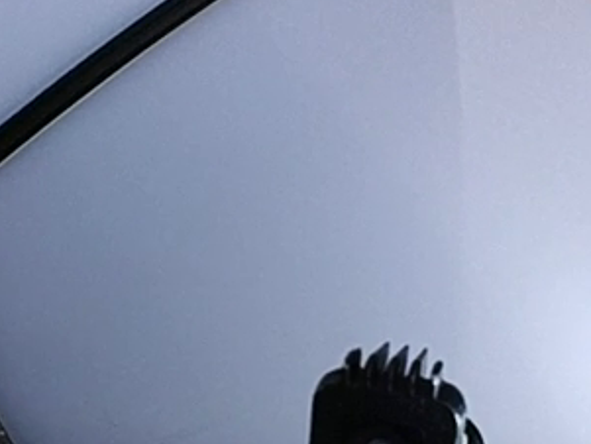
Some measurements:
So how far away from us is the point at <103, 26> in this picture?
83.3 centimetres
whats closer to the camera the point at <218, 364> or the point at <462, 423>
the point at <462, 423>
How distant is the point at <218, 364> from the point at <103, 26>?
45.7 centimetres
